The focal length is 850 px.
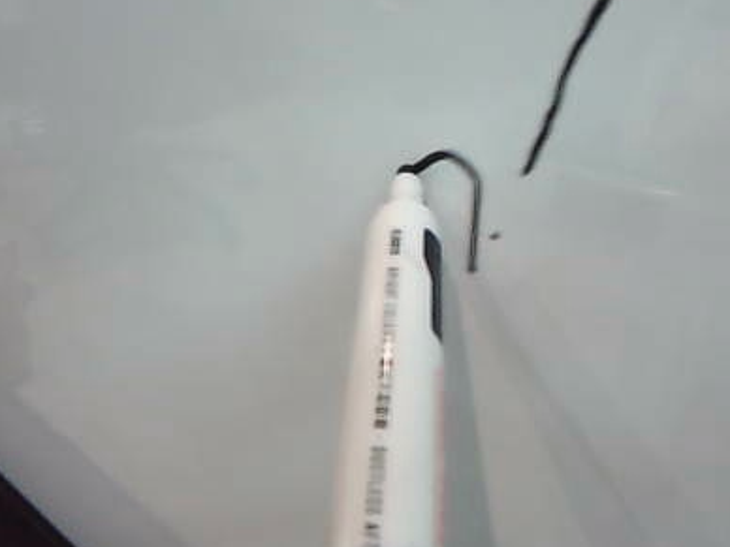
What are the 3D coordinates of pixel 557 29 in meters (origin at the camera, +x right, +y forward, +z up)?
(0.035, 0.152, 0.044)

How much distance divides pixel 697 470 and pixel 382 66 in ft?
0.349

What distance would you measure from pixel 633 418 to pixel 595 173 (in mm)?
51

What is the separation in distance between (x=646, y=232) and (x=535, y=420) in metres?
0.056

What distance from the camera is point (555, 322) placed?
0.175 metres

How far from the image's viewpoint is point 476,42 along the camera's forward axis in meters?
0.166

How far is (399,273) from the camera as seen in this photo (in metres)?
0.155

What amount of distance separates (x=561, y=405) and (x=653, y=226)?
0.049 metres

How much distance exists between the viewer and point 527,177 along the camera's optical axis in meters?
0.167

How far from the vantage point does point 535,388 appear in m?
0.185

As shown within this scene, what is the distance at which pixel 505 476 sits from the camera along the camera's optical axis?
20.1 cm

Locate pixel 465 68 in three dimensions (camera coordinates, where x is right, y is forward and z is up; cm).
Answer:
(2.0, 17.0, 4.1)

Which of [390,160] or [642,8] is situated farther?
[390,160]

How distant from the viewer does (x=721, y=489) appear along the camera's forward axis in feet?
0.523

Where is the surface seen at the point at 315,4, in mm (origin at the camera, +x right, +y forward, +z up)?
(-11, 196, 61)

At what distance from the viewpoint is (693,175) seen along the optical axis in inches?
5.58

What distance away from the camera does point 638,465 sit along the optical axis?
17.2 cm

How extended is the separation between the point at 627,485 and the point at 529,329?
38 mm

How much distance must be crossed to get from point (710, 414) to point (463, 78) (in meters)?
0.081
